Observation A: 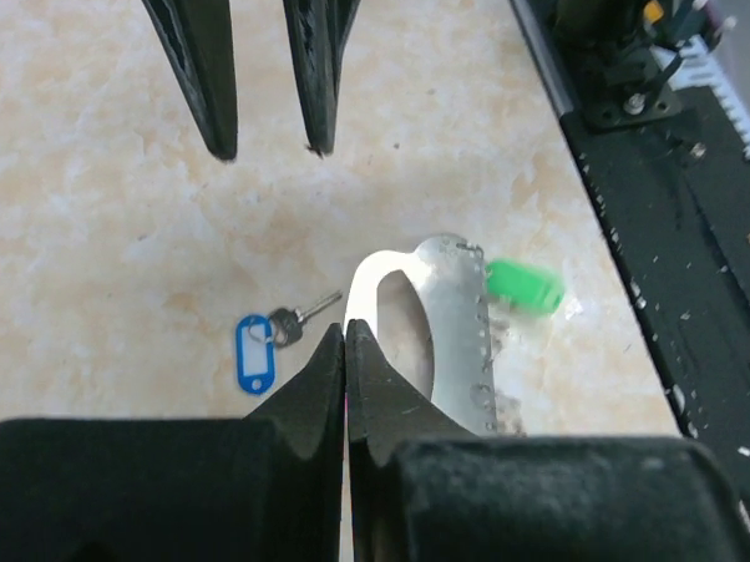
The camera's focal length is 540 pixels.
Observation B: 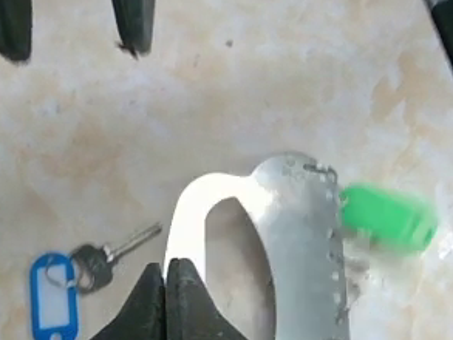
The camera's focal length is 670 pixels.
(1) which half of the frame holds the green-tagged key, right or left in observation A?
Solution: Right.
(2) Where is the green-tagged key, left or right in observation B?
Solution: Right.
